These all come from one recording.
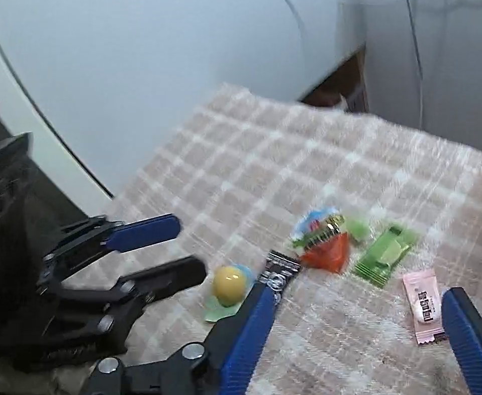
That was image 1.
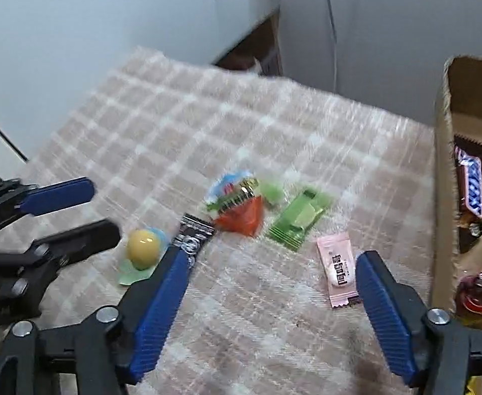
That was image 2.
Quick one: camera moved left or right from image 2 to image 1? Left.
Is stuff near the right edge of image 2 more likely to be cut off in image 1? Yes.
